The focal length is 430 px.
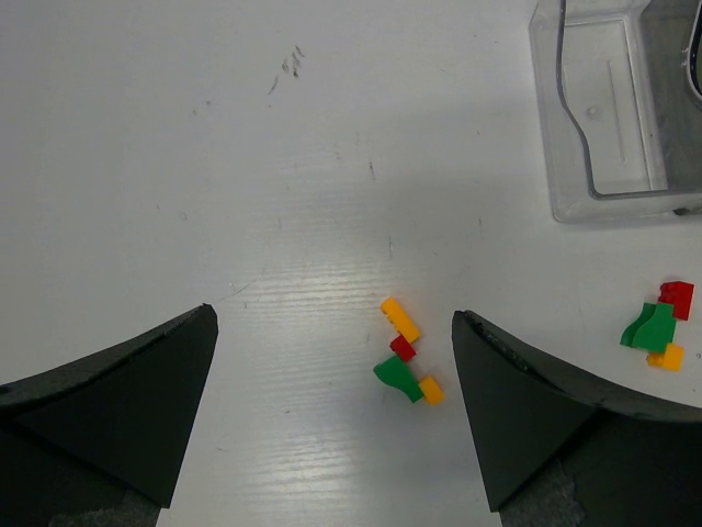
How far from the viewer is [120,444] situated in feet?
0.296

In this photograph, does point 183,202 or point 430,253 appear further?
point 183,202

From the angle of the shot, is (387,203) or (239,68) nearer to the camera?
(387,203)

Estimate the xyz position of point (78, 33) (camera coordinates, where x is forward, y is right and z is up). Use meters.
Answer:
(0.347, -0.222, 0.190)

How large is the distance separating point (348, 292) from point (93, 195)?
21.0cm

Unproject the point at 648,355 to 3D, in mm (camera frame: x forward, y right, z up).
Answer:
(278, 196, -58)

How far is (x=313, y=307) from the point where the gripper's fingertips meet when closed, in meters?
0.154

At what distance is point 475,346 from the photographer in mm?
126

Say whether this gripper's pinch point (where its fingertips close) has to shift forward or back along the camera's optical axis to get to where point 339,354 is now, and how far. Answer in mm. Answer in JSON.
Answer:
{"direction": "forward", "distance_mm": 146}

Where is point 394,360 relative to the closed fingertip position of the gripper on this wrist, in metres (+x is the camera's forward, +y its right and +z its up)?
(0.128, 0.035, -0.043)

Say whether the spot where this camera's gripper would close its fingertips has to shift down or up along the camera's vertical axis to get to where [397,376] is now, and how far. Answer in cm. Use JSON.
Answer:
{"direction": "down", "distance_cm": 5.3}

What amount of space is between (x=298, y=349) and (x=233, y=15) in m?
0.265

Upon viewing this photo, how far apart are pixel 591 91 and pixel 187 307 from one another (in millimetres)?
330

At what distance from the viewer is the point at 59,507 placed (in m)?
0.075

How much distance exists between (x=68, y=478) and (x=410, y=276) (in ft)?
0.802

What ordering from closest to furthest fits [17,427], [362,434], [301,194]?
[17,427], [362,434], [301,194]

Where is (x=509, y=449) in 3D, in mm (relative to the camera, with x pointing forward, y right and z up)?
(99, 37, -43)

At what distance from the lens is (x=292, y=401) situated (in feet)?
0.965

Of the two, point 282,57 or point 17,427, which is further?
point 282,57

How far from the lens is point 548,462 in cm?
7.9

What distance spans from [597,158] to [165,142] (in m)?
0.317

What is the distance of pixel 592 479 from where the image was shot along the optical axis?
0.065 meters

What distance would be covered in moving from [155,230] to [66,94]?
13.9 centimetres

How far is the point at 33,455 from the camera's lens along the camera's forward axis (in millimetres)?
66

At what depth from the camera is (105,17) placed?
0.347 m

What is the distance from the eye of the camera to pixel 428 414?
28.5 cm

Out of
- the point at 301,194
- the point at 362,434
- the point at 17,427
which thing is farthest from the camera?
the point at 301,194
